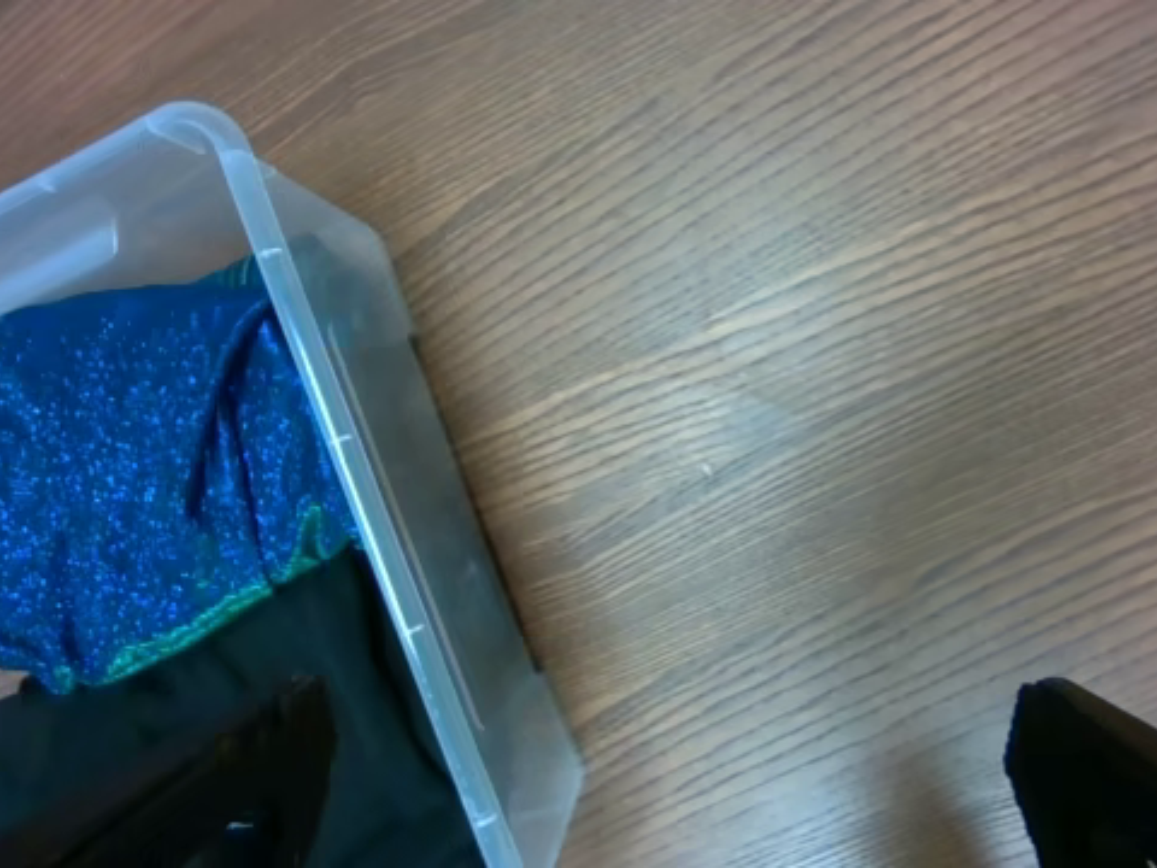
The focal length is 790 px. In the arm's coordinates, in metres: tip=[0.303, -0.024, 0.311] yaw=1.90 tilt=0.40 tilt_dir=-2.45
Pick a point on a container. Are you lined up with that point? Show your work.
Container: at (160, 203)
Going straight down, the gripper lands at: (763, 463)
Gap right in the image ≈ -0.280 m
Gap up in the image ≈ 0.124 m
Image right, in the arm's axes = (cos(yaw), sin(yaw)) = (cos(1.90), sin(1.90)) = (-0.323, 0.946)
Image up, in the arm's axes = (-sin(yaw), cos(yaw)) = (-0.946, -0.323)
Move = gap right · image right + gap up · image up = -0.280 · (-0.323, 0.946) + 0.124 · (-0.946, -0.323) = (-0.027, -0.305) m
Target = tip + move = (0.303, -0.024) + (-0.027, -0.305) = (0.276, -0.329) m
Length of the move = √((-0.027)² + (-0.305)²) = 0.306 m
Lined up (within 0.02 m)? 0.306 ≥ 0.02, so no
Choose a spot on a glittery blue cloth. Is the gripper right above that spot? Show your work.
Glittery blue cloth: at (124, 483)
Going straight down, the gripper lands at: (763, 463)
Gap right in the image ≈ -0.275 m
Gap up in the image ≈ -0.004 m
Image right, in the arm's axes = (cos(yaw), sin(yaw)) = (cos(1.90), sin(1.90)) = (-0.323, 0.946)
Image up, in the arm's axes = (-sin(yaw), cos(yaw)) = (-0.946, -0.323)
Move = gap right · image right + gap up · image up = -0.275 · (-0.323, 0.946) + (-0.004) · (-0.946, -0.323) = (0.093, -0.259) m
Target = tip + move = (0.303, -0.024) + (0.093, -0.259) = (0.396, -0.283) m
Length of the move = √(0.093² + (-0.259)²) = 0.275 m
Lined up (within 0.02 m)? 0.275 ≥ 0.02, so no
